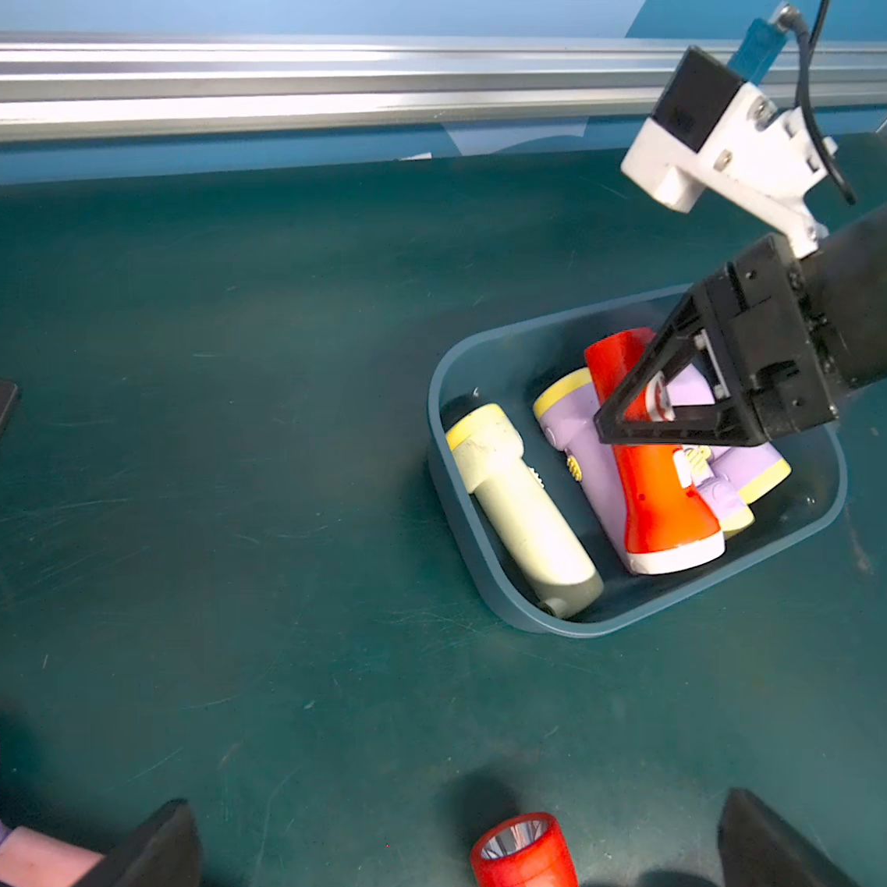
Turn this picture through a full turn: is the pink handle then on the left or right of it?
(A) left (B) right
(A)
In a 180-degree rotated copy of this photo, is the gripper to the right of the pink handle?
(A) no (B) yes
(A)
